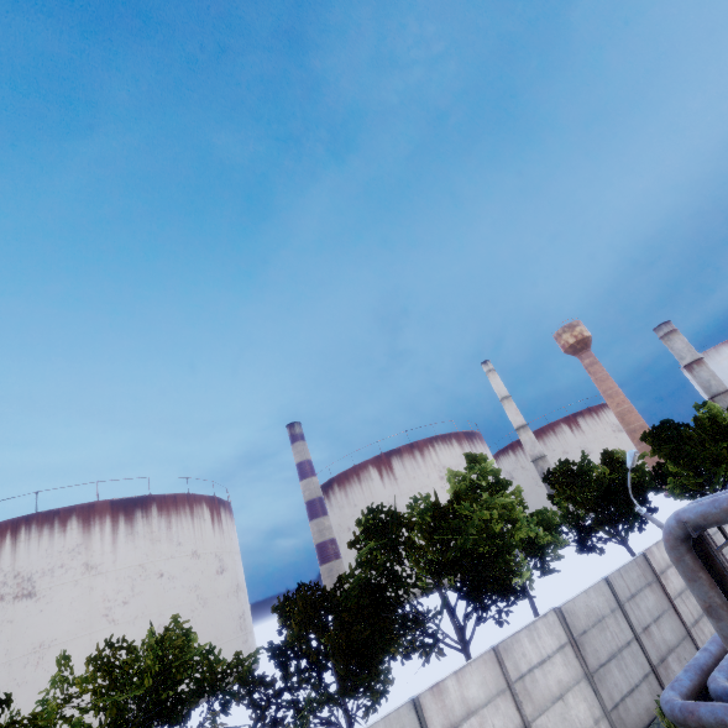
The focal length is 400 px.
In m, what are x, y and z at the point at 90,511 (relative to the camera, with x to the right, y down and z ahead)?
(-41.19, 22.51, 61.05)

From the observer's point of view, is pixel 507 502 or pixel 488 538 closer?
pixel 488 538

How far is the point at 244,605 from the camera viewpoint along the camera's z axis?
75238 mm

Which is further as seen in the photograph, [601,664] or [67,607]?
[67,607]

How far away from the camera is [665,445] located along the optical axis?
2747cm

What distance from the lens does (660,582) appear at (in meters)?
15.0

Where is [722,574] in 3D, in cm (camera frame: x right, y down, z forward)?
(885, 522, 944)

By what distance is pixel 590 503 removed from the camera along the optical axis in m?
21.9

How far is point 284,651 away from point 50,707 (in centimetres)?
686

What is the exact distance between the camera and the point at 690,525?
9188 millimetres

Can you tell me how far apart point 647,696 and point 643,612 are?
258cm

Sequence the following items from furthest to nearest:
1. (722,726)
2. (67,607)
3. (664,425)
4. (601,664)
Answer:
1. (67,607)
2. (664,425)
3. (601,664)
4. (722,726)

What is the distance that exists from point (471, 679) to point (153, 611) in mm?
65026

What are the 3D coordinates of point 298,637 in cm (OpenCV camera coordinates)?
(-213, 905, 1305)

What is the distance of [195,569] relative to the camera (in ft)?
218

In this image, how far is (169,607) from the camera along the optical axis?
60397mm

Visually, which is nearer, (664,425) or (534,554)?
(534,554)

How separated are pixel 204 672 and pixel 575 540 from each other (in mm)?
20687

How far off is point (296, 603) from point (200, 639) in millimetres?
62344

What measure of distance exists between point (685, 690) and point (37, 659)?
69.2 m

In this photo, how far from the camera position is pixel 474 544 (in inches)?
591

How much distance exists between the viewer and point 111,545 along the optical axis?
60.0 metres

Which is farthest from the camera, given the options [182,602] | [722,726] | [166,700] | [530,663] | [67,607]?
[182,602]
